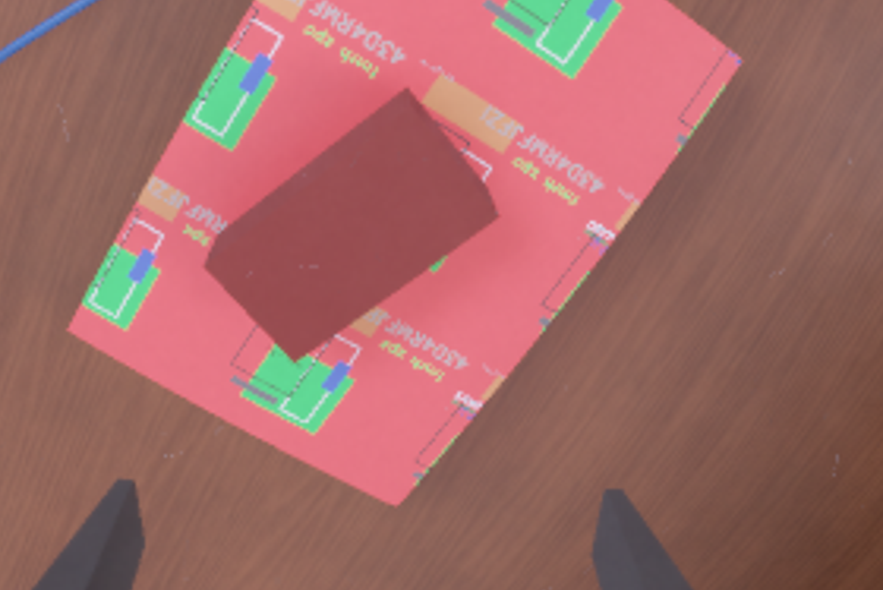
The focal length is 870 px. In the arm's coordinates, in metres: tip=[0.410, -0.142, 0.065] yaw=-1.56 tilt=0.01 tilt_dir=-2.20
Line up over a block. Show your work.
Block: at (351, 228)
Going straight down, the gripper lands at: (370, 236)
Error right in the image: about -0.005 m
Error up in the image: about 0.001 m
Image right, in the arm's axes = (cos(yaw), sin(yaw)) = (cos(-1.56), sin(-1.56)) = (0.011, -1.000)
Image up, in the arm's axes = (-sin(yaw), cos(yaw)) = (1.000, 0.011)
Move = error right * image right + error up * image up = -0.005 * (0.011, -1.000) + 0.001 * (1.000, 0.011) = (0.001, 0.005) m
Target = tip + move = (0.410, -0.142) + (0.001, 0.005) = (0.411, -0.137) m
Length of the move = sqrt(0.001^2 + 0.005^2) = 0.005 m
Lined up already (within 0.02 m)? 0.005 < 0.02, so yes
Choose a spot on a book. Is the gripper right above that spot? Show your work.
Book: at (496, 80)
Going straight down, the gripper lands at: (370, 236)
Error right in the image: about 0.033 m
Error up in the image: about 0.036 m
Image right, in the arm's axes = (cos(yaw), sin(yaw)) = (cos(-1.56), sin(-1.56)) = (0.011, -1.000)
Image up, in the arm's axes = (-sin(yaw), cos(yaw)) = (1.000, 0.011)
Move = error right * image right + error up * image up = 0.033 * (0.011, -1.000) + 0.036 * (1.000, 0.011) = (0.036, -0.033) m
Target = tip + move = (0.410, -0.142) + (0.036, -0.033) = (0.446, -0.175) m
Length of the move = sqrt(0.036^2 + (-0.033)^2) = 0.049 m
Lined up (within 0.02 m)? 0.049 >= 0.02, so no
